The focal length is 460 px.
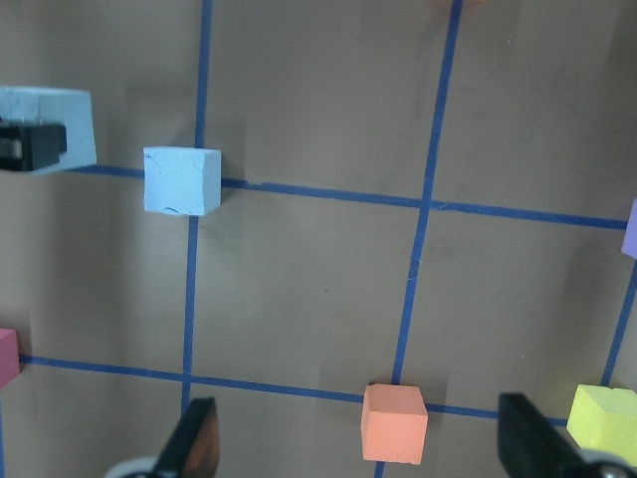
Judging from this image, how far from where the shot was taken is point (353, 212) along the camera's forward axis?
49.4cm

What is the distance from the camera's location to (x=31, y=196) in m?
0.508

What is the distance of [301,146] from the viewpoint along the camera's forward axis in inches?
18.94

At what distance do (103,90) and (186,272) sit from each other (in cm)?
21.0

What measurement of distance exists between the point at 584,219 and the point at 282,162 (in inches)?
12.70

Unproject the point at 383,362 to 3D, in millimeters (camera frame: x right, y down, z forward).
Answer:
(73, 143, 533)

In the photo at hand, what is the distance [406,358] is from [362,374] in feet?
0.179

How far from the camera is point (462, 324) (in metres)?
0.518

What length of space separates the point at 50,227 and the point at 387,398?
0.419 meters

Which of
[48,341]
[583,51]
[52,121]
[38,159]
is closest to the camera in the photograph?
[38,159]

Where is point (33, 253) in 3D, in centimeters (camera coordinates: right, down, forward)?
(-32.5, 1.6, 52.3)

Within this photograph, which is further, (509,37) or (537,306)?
(537,306)

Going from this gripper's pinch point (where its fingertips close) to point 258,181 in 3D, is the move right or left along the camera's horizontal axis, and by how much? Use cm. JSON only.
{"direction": "left", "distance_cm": 7.8}

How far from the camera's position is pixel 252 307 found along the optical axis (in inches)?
20.66

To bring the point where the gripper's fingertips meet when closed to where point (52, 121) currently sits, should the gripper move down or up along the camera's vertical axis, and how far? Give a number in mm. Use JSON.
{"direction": "up", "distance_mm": 146}

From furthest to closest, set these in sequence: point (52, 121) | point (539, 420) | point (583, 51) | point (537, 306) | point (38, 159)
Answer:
point (537, 306) > point (583, 51) > point (52, 121) > point (38, 159) > point (539, 420)

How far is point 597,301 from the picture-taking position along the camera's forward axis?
50.4cm

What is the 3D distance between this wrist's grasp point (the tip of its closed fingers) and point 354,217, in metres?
0.346

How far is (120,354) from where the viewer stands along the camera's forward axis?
547mm

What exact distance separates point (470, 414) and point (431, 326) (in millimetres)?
123

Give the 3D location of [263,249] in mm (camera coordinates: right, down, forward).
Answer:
(-63, 11, 509)

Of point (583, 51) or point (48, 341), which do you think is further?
point (48, 341)

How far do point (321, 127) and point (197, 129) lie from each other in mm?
130

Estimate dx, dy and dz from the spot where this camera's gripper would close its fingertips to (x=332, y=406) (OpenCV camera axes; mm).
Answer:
(3, 141, 389)

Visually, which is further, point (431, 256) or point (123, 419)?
point (123, 419)

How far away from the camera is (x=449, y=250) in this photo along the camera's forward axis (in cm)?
49.8

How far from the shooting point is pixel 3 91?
0.330m
